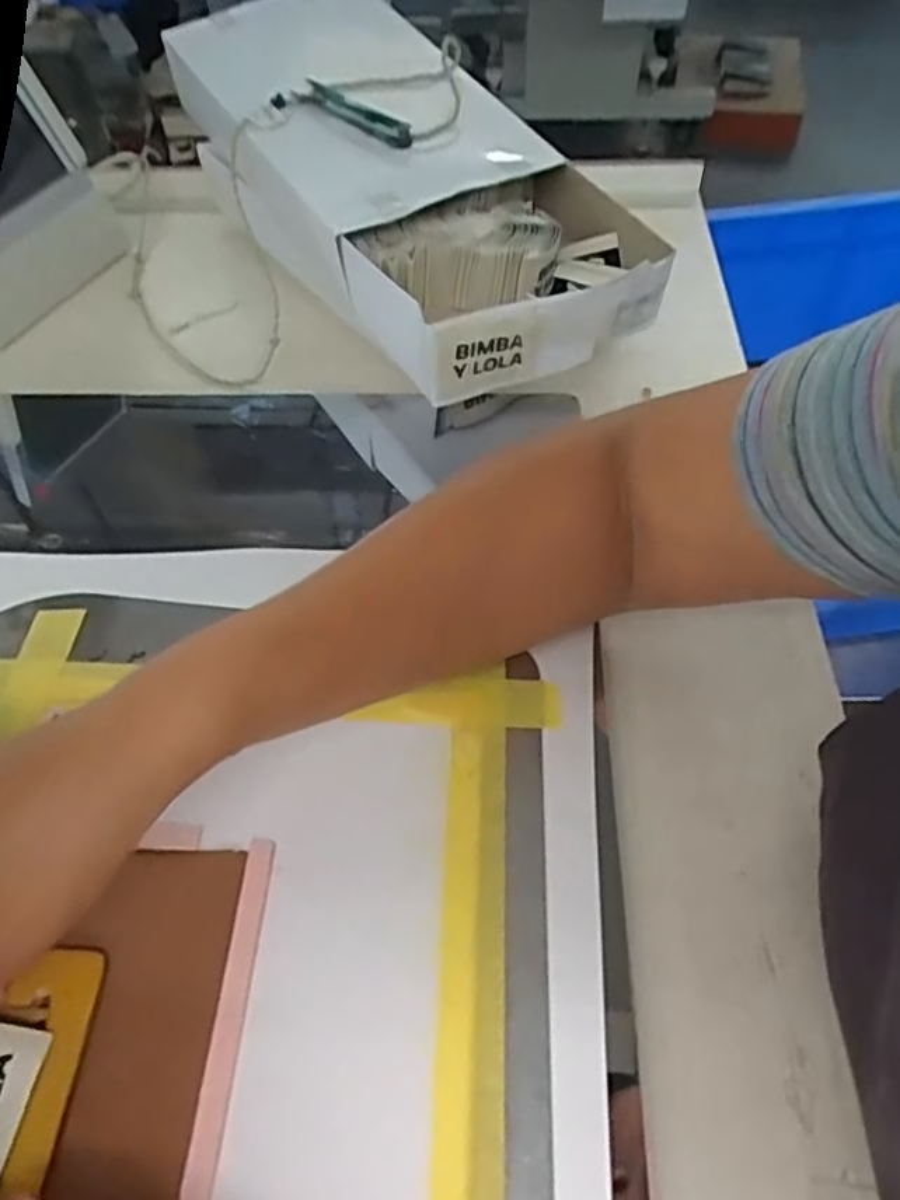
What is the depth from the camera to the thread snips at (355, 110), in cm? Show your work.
Edge pixels: (308, 90), (412, 142)
Physical span across the line of sight ≈ 7.5 cm
Apparent span = √((412 - 308)² + (142 - 90)²) = 116 px
Focal length ≈ 800 px
Distance from the camera = focal length × physical span / apparent span = 800 × 7.5 / 116 = 51.7 cm
